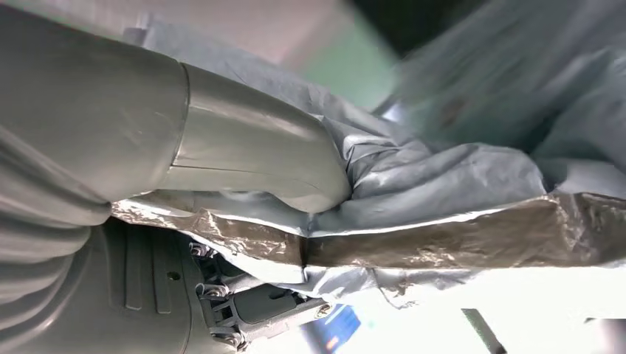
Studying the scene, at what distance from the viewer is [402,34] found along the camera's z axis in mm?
296

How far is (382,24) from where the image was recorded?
301 millimetres

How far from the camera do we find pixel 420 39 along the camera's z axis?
0.952 ft
